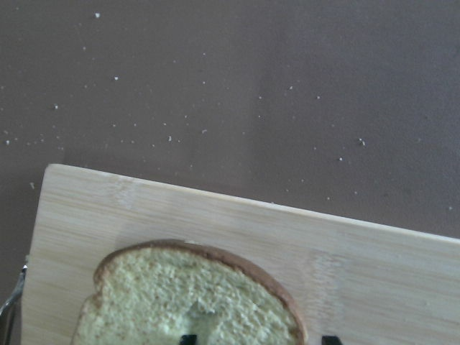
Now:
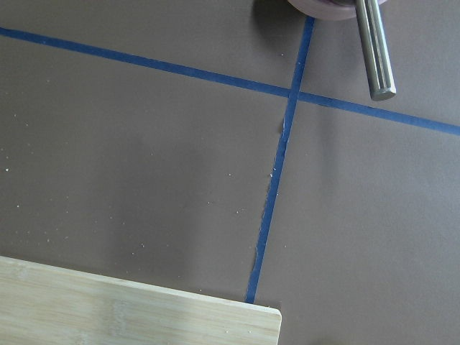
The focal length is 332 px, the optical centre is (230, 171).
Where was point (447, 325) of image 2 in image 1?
out of view
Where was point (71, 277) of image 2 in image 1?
[220, 203]
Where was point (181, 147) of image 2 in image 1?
out of view
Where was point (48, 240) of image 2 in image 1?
[170, 138]
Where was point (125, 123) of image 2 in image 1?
out of view
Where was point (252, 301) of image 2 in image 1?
out of view
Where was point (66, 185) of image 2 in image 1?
[202, 32]
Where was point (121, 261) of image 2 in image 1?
[316, 175]
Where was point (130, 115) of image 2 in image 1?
out of view
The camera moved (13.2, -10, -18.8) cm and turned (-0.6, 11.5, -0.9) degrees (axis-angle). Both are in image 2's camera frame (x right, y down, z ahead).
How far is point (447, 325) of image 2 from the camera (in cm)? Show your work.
Same point in image 1: out of view, so can't triangulate
Estimated depth ~ 37.4 cm
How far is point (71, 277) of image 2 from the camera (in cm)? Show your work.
Same point in image 1: (220, 203)
Lens distortion: small
With the camera's turn undone = (220, 203) rotated by (0.6, -11.5, 0.9) degrees = (152, 200)
Shift in x = 152 - 71 = 81 px
Pixels from centre = 152 - 230 = -78 px
Depth = (focal length * move right - pixels from centre * move ahead) / shift = (332 * 13.2 - (-78) * (-18.8)) / 81 = (4382.4 - 1466.4) / 81 = 2916 / 81 = 36.0 cm
